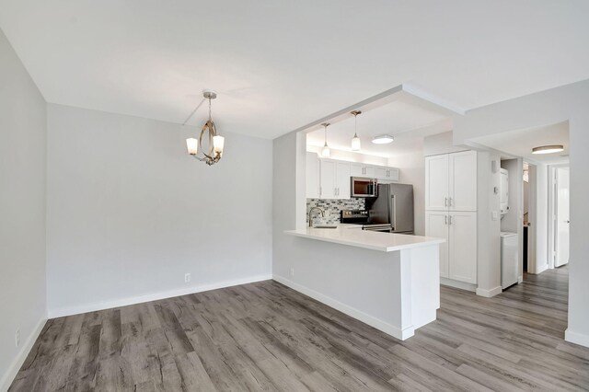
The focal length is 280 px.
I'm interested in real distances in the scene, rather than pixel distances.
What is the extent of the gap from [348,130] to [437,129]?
1.37m

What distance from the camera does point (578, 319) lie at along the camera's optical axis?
2.56 meters

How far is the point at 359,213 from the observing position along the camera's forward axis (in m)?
6.05

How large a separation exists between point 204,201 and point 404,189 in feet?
13.8

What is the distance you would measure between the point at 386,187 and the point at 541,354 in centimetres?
375

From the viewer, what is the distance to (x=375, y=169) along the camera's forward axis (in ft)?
19.9

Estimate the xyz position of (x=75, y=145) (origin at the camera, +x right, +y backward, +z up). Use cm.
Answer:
(-262, -330, 60)

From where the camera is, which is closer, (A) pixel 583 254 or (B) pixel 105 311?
(A) pixel 583 254

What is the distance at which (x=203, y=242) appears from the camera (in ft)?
13.7

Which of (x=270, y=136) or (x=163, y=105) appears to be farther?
(x=270, y=136)

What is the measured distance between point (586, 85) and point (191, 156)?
4.47m

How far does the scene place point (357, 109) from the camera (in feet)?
10.6

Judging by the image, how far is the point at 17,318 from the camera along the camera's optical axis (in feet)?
7.23

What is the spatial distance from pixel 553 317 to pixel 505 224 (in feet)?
6.49

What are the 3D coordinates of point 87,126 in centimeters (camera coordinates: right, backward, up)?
(-253, -338, 85)

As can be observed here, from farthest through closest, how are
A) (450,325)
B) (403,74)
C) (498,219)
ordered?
(498,219) > (450,325) > (403,74)

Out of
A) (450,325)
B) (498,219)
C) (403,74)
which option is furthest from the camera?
(498,219)

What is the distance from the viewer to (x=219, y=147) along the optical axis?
2912 mm

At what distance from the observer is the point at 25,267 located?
7.84 ft

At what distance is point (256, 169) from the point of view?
185 inches

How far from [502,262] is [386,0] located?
4.20m

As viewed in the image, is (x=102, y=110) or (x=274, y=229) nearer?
(x=102, y=110)

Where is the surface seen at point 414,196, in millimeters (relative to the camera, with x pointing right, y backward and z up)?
(2735, -6273, -10)
